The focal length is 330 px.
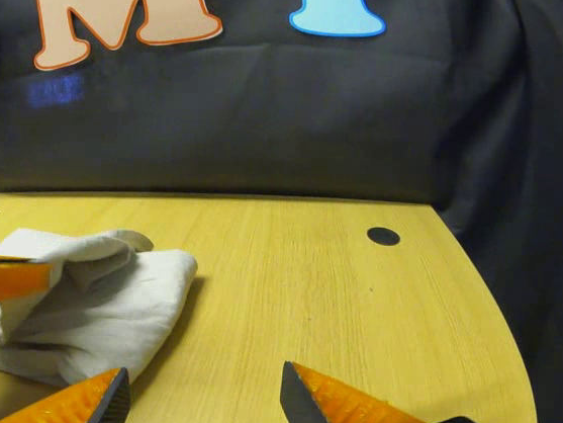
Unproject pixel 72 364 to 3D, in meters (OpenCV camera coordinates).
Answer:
(-0.183, 0.160, 0.217)

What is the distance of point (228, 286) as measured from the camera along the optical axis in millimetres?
391

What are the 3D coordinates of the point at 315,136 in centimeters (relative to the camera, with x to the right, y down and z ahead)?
(6.8, -15.6, 58.3)

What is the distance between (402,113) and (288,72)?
221mm

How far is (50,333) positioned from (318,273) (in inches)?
13.20

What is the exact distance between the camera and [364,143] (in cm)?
58.9

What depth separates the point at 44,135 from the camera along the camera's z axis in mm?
559

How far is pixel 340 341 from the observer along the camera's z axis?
0.311 meters

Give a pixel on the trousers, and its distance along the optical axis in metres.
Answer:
(87,312), 0.268 metres

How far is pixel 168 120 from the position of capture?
562 mm

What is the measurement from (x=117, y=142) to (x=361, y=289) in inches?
21.42

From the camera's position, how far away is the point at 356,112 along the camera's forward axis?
21.87 inches

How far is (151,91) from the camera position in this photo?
20.89 inches

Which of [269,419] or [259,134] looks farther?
[259,134]

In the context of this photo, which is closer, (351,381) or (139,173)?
(351,381)

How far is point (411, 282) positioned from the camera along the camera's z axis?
406 millimetres

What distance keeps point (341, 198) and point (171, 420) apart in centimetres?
54.0
